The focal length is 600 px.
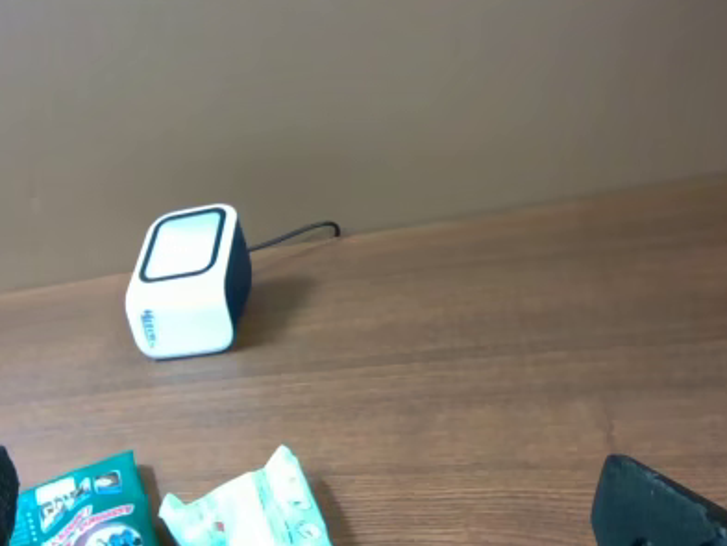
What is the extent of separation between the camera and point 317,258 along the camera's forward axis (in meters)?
0.608

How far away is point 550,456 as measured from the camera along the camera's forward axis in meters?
0.334

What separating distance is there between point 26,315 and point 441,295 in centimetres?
46.6

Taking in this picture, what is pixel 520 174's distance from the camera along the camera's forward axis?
59.7 centimetres

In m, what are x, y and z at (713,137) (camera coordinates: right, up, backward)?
(0.314, 0.123, -0.569)

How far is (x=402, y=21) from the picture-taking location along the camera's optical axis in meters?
0.531

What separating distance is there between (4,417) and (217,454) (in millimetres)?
220

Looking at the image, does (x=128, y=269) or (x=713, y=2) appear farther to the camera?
(x=128, y=269)

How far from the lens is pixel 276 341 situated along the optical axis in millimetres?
489

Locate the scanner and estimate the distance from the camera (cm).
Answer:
[187, 280], 47.5 cm

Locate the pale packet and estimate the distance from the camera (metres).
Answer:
[256, 528], 0.282 metres

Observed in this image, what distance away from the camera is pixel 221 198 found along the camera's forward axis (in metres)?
0.629

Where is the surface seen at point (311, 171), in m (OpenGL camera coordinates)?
(-0.054, 0.104, -0.607)

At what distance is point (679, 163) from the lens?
1.912 ft

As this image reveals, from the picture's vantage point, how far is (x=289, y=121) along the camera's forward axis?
0.582m

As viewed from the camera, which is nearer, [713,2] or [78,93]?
[713,2]

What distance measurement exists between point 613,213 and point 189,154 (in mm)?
411

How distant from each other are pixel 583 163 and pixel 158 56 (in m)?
0.419

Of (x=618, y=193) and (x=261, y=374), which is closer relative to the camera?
(x=261, y=374)
